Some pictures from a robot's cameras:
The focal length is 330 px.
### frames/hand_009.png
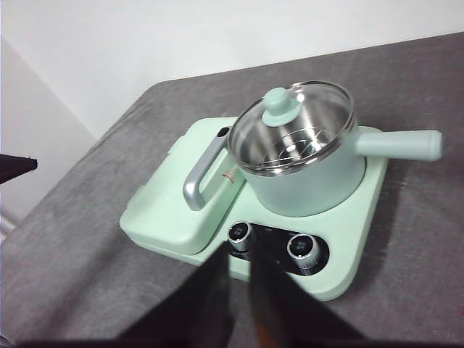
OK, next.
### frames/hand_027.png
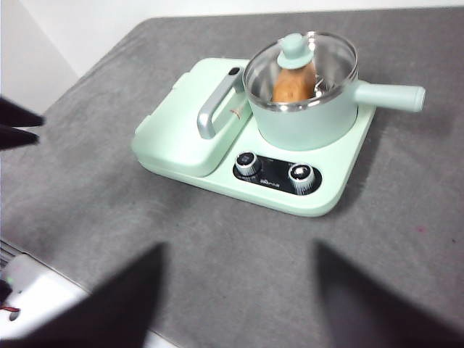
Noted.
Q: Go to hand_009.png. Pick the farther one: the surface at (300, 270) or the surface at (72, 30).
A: The surface at (72, 30)
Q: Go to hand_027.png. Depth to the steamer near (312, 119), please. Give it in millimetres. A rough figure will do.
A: Roughly 432 millimetres
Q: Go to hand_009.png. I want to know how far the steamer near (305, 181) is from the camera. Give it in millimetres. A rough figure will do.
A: Roughly 364 millimetres
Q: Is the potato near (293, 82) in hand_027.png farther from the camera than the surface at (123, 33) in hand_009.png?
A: No
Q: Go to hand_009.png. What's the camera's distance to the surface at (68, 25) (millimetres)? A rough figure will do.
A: Roughly 1071 millimetres
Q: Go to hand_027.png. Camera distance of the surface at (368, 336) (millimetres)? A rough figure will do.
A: Roughly 95 millimetres
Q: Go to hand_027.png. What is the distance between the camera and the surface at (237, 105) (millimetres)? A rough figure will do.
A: Roughly 534 millimetres
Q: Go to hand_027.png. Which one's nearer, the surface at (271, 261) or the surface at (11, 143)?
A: The surface at (11, 143)
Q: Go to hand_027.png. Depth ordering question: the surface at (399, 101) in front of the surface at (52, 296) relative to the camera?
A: Yes
